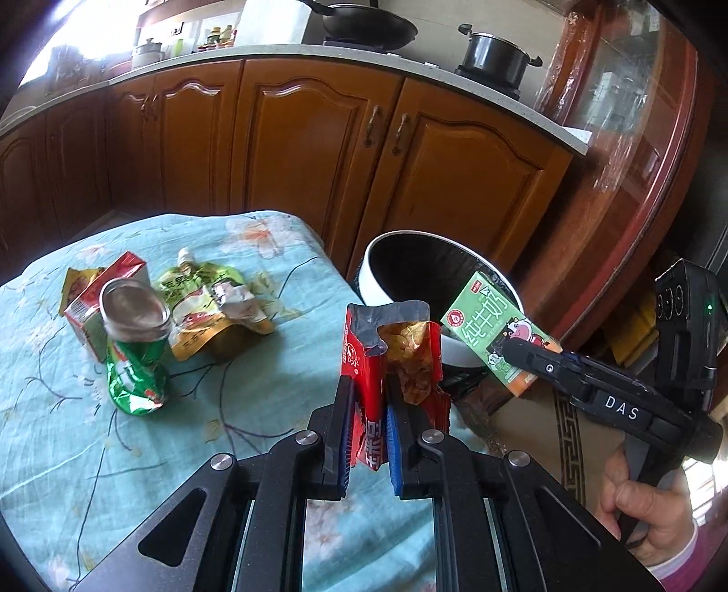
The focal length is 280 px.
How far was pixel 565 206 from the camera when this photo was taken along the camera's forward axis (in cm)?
63.4

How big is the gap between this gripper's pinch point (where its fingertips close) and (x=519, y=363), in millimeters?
102

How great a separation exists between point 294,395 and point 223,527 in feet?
0.513

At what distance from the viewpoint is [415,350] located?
0.121 metres

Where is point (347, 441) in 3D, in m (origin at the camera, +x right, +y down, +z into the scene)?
(-0.007, 0.041, 0.080)

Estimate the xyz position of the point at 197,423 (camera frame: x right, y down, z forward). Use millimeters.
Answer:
(-123, 81, 162)

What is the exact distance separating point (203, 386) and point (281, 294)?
12.1cm

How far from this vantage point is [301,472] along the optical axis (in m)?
0.067

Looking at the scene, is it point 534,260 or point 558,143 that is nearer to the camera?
point 558,143

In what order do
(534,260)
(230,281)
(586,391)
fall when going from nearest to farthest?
(586,391) < (230,281) < (534,260)

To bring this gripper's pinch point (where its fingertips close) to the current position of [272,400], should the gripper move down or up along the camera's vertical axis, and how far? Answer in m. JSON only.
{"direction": "down", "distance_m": 0.032}

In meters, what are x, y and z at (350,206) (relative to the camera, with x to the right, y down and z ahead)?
(-0.053, -0.285, 0.741)

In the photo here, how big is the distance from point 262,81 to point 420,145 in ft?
1.548

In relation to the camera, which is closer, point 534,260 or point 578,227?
point 578,227

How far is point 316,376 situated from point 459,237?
2.076 ft

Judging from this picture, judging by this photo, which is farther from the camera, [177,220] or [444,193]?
[444,193]

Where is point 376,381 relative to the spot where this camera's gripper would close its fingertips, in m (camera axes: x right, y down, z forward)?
(0.003, -0.008, -0.027)

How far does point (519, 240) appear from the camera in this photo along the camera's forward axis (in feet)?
2.199

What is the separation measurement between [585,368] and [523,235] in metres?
0.652

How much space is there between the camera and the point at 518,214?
63.0cm

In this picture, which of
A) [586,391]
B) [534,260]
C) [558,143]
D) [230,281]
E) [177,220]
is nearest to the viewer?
[586,391]

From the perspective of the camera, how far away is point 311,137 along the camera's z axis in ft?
2.059

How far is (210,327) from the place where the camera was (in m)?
0.187

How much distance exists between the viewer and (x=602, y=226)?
1.573 feet

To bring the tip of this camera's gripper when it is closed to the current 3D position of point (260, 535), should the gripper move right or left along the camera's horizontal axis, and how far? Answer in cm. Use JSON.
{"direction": "left", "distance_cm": 2.2}

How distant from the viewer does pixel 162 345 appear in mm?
143

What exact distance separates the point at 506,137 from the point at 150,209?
1364 millimetres
